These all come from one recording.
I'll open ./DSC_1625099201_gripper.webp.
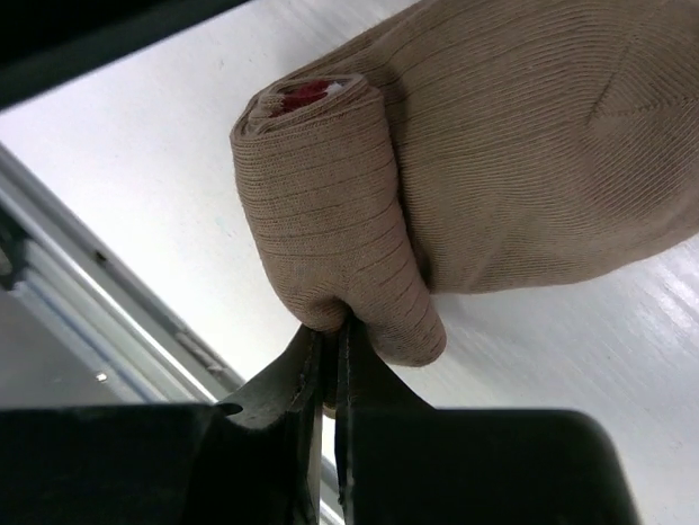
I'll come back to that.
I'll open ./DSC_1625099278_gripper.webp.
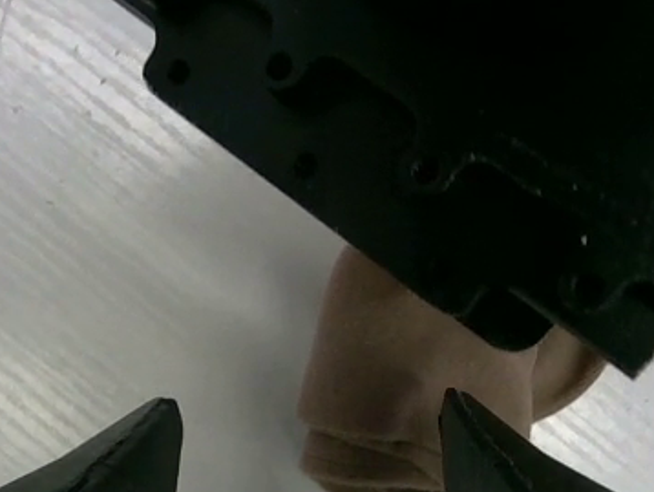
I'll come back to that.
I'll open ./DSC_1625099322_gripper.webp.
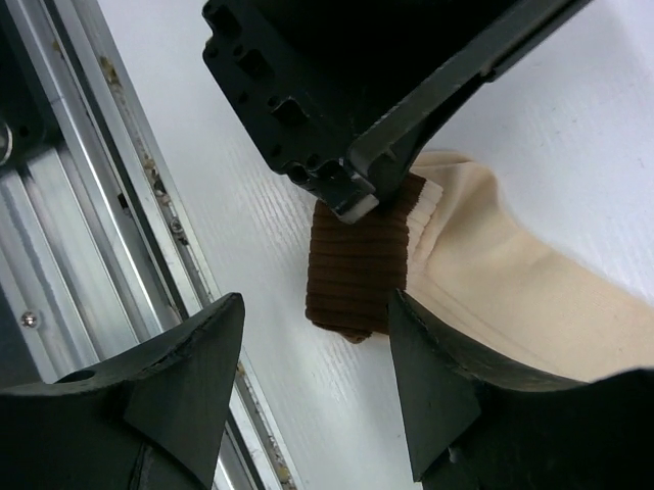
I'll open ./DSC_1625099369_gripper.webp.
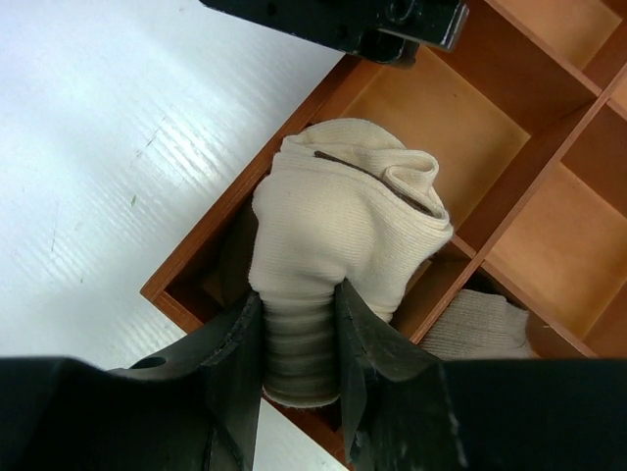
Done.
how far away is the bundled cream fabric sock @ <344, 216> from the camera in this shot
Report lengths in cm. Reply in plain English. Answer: The camera's distance to the bundled cream fabric sock @ <344, 216> comes out to 12.6 cm.
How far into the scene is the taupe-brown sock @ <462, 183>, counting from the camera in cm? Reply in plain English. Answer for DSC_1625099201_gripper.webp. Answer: Looking through the camera, the taupe-brown sock @ <462, 183> is about 11.4 cm away.
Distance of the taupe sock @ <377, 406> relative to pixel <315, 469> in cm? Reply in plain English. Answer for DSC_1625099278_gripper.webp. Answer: The actual distance between pixel <315, 469> and the taupe sock @ <377, 406> is close to 2.5 cm.
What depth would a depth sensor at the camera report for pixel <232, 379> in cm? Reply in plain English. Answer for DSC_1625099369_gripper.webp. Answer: The camera sees pixel <232, 379> at a depth of 7.6 cm.
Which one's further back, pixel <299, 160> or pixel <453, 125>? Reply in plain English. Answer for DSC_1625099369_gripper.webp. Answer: Between pixel <453, 125> and pixel <299, 160>, the one that lies farther from the camera is pixel <453, 125>.
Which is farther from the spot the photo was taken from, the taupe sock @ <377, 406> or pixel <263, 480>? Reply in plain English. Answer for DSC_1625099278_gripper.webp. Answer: In terms of distance to the camera, between the taupe sock @ <377, 406> and pixel <263, 480> the larger belongs to pixel <263, 480>.
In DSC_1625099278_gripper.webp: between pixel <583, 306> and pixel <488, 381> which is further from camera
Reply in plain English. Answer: Of pixel <583, 306> and pixel <488, 381>, the one with the larger depth is pixel <488, 381>.
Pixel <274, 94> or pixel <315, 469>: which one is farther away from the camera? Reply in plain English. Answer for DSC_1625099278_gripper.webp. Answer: Between pixel <274, 94> and pixel <315, 469>, the more distant from the lens is pixel <315, 469>.
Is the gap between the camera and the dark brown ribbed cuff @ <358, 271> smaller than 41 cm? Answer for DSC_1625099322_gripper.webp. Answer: yes
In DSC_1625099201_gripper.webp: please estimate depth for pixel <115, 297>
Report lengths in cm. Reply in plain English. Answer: The camera's distance to pixel <115, 297> comes out to 25.7 cm.
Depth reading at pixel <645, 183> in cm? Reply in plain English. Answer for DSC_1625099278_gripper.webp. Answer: In camera coordinates, pixel <645, 183> has a depth of 7.2 cm.
